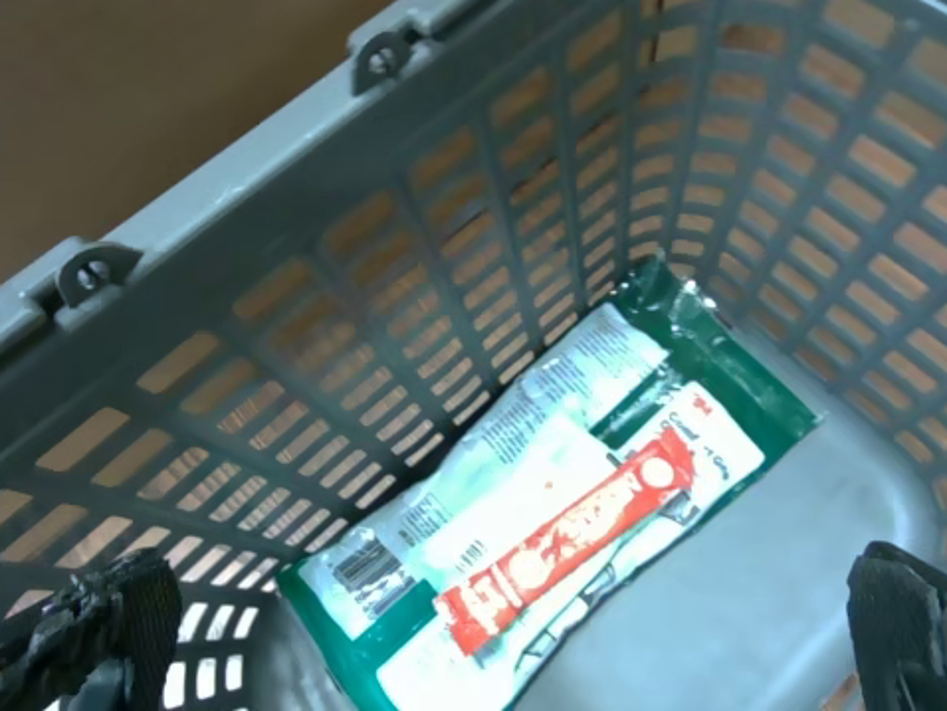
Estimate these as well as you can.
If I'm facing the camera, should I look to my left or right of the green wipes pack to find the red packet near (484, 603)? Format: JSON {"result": "right"}
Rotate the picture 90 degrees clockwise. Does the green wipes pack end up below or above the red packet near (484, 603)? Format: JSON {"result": "below"}
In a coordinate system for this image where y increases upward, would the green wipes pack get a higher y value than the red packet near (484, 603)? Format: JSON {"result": "yes"}
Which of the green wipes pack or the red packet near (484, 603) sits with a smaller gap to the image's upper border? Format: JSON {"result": "the green wipes pack"}
